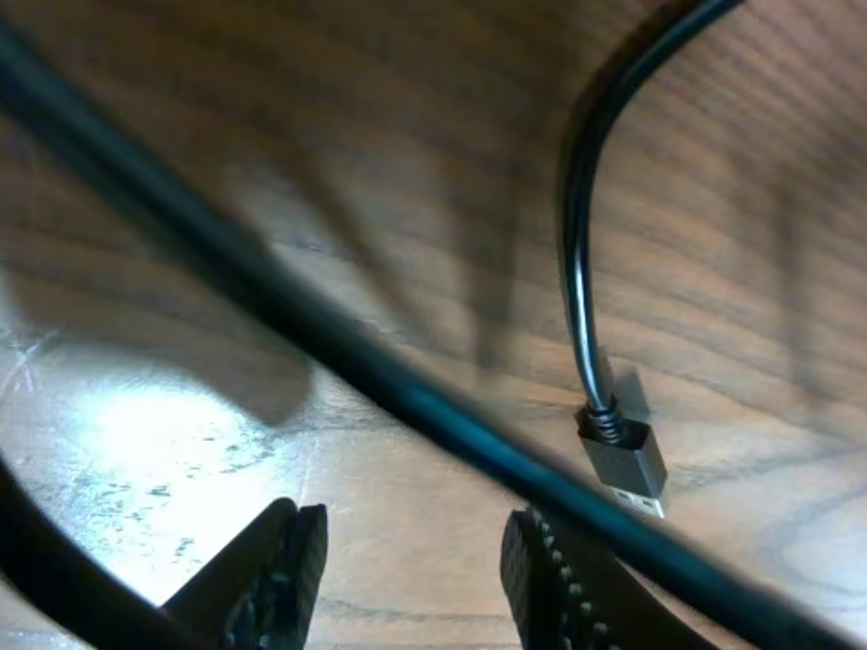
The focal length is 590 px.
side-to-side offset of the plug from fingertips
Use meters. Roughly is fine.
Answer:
0.04 metres to the right
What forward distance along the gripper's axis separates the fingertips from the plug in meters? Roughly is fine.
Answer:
about 0.03 metres
